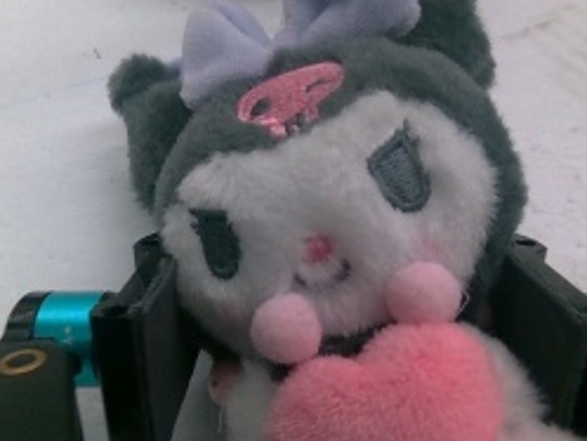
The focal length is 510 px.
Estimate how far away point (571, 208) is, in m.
0.149
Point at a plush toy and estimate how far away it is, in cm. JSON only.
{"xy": [326, 178], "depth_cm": 7.6}
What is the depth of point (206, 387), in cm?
9.5
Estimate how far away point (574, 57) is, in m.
0.190
